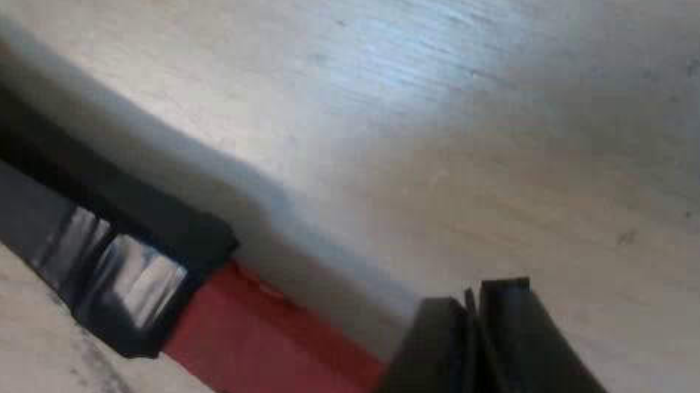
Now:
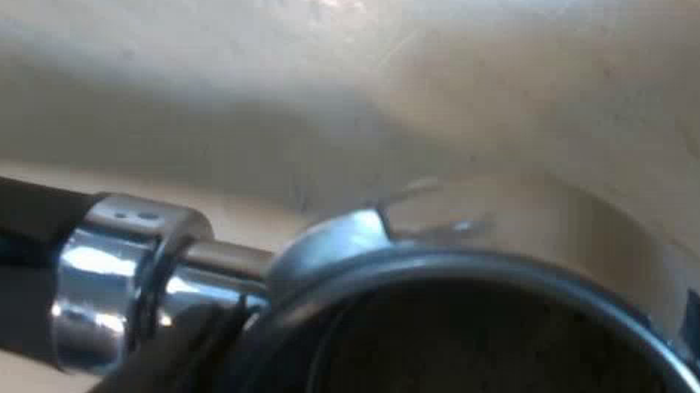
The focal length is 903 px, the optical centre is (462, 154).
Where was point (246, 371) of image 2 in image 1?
out of view
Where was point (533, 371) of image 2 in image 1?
out of view
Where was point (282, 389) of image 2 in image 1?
out of view
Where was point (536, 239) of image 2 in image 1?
out of view
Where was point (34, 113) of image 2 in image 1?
out of view
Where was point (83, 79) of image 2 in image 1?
out of view
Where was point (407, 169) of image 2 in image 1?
out of view
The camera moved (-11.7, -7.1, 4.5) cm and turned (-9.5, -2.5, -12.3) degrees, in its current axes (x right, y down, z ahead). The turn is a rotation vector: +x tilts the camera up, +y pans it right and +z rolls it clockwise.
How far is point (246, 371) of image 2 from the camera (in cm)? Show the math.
Same point in image 1: out of view, so can't triangulate
Depth ~ 9.7 cm
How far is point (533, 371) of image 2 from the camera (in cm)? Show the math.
Same point in image 1: out of view, so can't triangulate
Depth ~ 12.0 cm
